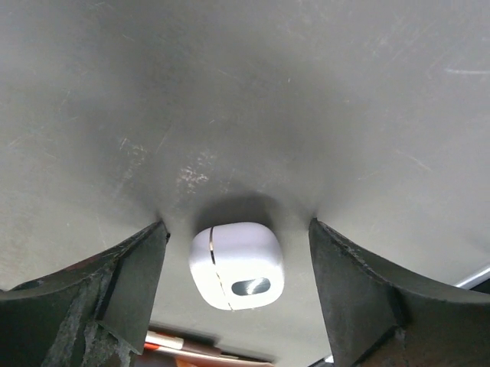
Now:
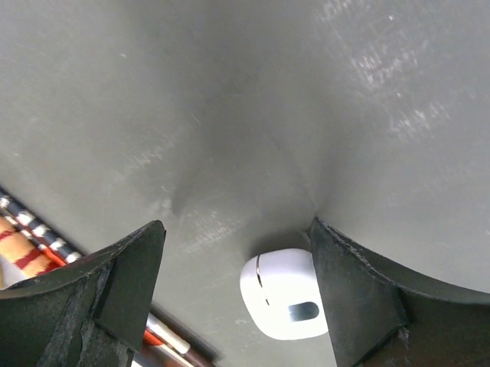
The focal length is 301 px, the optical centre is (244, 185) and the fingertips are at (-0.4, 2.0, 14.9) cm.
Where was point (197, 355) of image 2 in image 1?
[195, 345]
